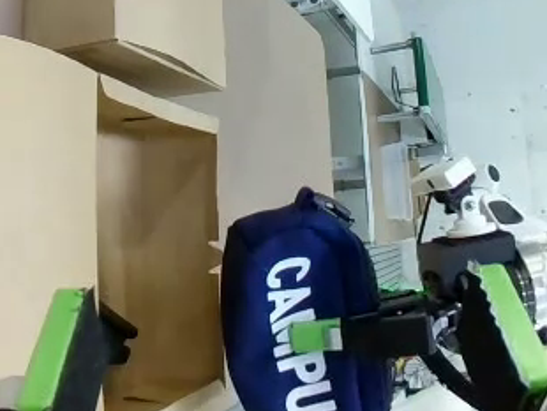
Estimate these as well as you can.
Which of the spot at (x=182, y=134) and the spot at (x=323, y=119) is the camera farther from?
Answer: The spot at (x=323, y=119)
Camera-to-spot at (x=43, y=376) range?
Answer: 109 mm
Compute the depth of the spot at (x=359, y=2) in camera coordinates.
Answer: 1632 mm
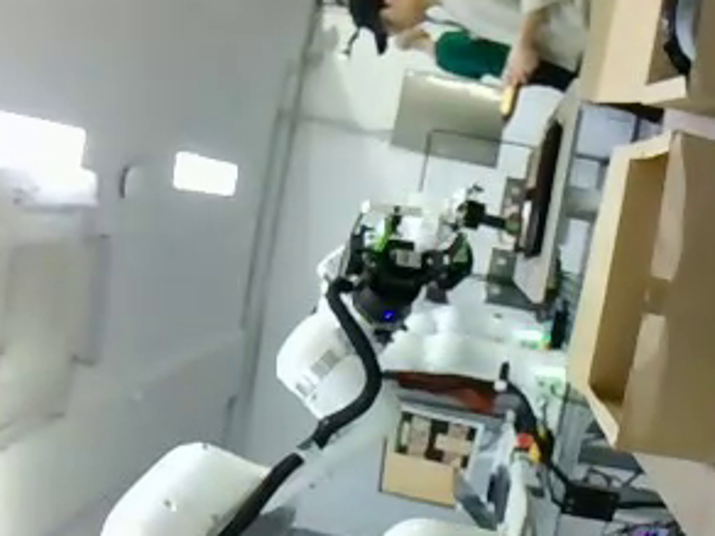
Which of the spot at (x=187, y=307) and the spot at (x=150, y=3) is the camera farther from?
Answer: The spot at (x=187, y=307)
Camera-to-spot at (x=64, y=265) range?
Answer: 3298 mm
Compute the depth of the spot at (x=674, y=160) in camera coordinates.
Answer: 618 mm
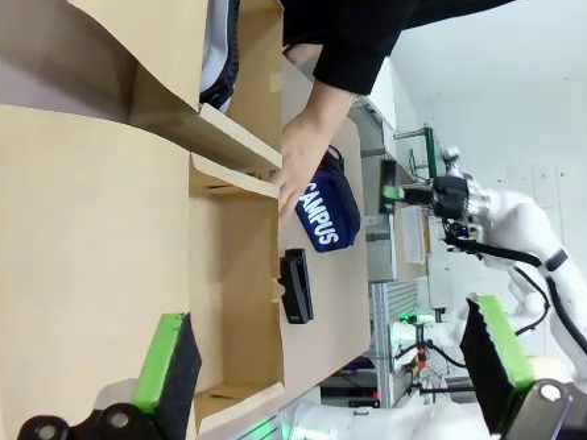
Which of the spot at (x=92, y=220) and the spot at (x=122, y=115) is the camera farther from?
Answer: The spot at (x=122, y=115)
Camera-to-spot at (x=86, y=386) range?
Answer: 278 mm
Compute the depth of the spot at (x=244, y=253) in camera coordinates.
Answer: 584 mm
